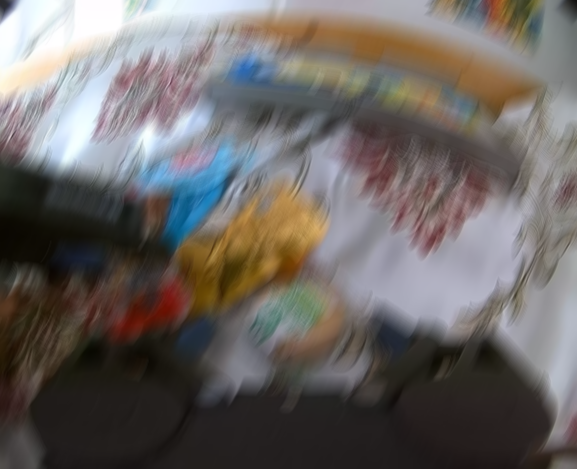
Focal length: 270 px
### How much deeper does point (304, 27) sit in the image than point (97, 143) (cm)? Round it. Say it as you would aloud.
Thirteen centimetres

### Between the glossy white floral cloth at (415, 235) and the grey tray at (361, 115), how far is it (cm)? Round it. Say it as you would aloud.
Twelve centimetres

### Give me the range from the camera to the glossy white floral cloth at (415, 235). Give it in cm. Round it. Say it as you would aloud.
Eighteen centimetres

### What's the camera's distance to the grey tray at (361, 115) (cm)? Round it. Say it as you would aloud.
Twenty-two centimetres

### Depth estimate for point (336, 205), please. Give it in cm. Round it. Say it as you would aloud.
Nineteen centimetres

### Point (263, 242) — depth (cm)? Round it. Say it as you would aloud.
Sixteen centimetres

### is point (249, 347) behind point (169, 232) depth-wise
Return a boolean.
False

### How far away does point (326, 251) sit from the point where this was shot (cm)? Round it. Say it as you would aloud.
Eighteen centimetres

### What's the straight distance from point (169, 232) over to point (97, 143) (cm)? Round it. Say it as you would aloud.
Seventeen centimetres

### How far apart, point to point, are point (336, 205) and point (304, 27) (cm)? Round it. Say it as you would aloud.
Forty centimetres

